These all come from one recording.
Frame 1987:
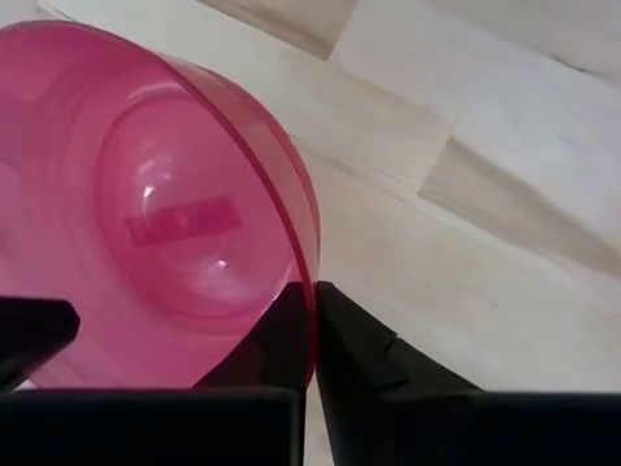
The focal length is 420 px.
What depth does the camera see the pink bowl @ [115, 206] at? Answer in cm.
13.9 cm
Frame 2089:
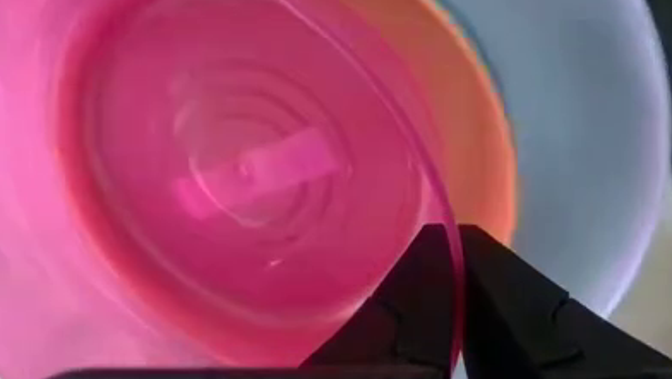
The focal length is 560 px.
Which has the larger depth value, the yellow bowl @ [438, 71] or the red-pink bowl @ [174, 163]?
the red-pink bowl
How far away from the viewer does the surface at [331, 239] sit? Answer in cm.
13.3 cm
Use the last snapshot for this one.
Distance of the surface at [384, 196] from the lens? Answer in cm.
12.3 cm
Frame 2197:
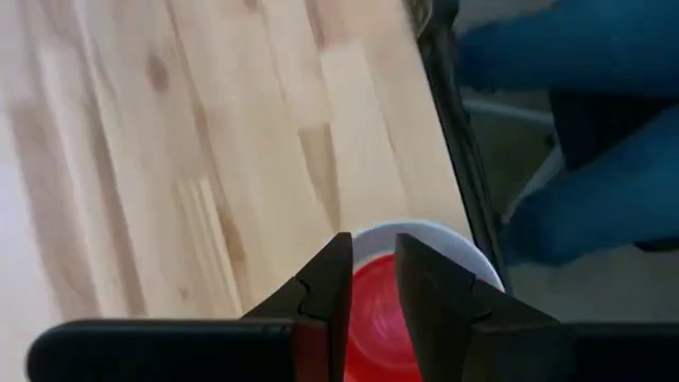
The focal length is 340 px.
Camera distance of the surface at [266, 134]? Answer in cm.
33.4 cm
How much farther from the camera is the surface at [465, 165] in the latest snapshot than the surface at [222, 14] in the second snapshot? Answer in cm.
21.5 cm
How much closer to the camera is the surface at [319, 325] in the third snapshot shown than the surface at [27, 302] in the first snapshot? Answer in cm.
7.4 cm
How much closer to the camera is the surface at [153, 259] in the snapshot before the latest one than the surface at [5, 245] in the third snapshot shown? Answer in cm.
18.1 cm
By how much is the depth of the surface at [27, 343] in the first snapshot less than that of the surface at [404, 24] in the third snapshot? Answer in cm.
21.9 cm
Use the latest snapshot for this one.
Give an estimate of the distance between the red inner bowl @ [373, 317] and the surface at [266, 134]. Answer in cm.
19.5 cm
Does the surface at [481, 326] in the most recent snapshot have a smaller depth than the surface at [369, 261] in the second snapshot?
yes
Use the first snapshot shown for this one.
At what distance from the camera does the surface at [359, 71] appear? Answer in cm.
21.1 cm
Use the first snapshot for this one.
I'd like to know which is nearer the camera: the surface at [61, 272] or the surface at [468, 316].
the surface at [61, 272]
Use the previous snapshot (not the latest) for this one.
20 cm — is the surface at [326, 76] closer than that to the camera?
yes
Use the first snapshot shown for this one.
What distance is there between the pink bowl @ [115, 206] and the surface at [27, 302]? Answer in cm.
4.1 cm
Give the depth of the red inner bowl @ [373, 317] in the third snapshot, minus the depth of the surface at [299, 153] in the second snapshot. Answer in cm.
15.1 cm
